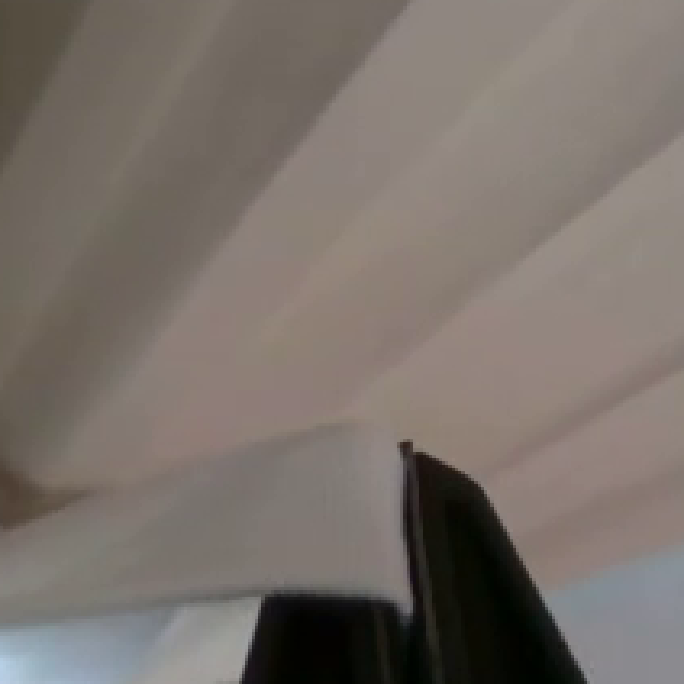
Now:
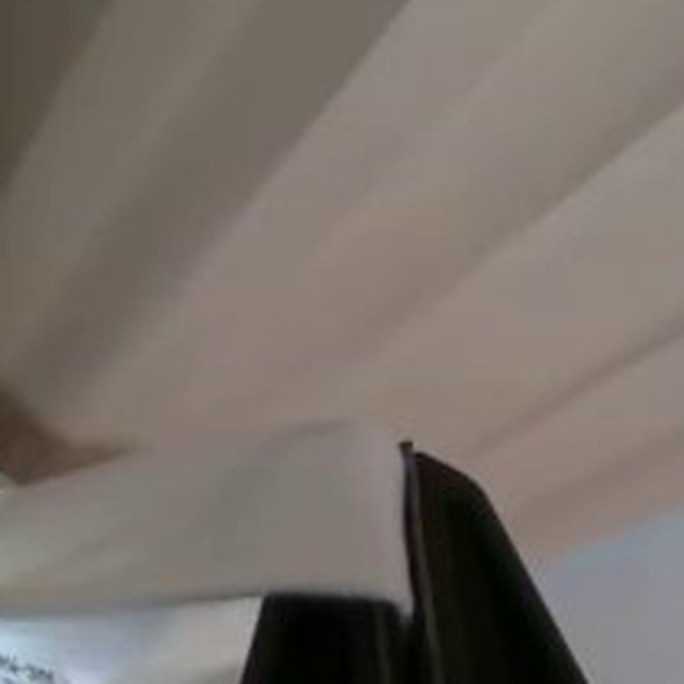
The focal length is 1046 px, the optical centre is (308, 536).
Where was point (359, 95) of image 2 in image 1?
[329, 138]
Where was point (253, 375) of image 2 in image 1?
[236, 413]
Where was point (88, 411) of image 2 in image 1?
[71, 453]
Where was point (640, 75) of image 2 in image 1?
[625, 112]
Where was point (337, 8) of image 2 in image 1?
[300, 51]
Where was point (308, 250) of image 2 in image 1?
[284, 291]
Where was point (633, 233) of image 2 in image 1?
[624, 268]
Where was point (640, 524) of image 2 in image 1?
[641, 547]
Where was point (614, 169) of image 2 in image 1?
[601, 205]
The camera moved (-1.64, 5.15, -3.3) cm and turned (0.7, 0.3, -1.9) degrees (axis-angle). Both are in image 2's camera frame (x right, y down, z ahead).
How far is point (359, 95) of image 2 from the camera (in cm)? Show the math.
Same point in image 1: (329, 138)
Lens distortion: small
With the camera's turn undone = (329, 138) rotated by (-0.7, -0.3, 1.9) degrees = (336, 153)
Shift in y = 153 − 95 = 58 px
Pixels from centre = 153 − 536 = -383 px
Depth = (focal length × move down − pixels from centre × move ahead) / shift = (1046 × 5.15 − (-383) × (-3.3)) / 58 = (5386.9 − 1263.9) / 58 = 4123 / 58 = 71.1 cm
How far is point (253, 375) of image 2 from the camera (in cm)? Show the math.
Same point in image 1: (236, 413)
Lens distortion: small
With the camera's turn undone = (236, 413) rotated by (-0.7, -0.3, 1.9) degrees = (235, 423)
Shift in y = 423 − 375 = 48 px
Pixels from centre = 423 − 536 = -113 px
Depth = (focal length × move down − pixels from centre × move ahead) / shift = (1046 × 5.15 − (-113) × (-3.3)) / 48 = (5386.9 − 372.9) / 48 = 5014 / 48 = 104.5 cm
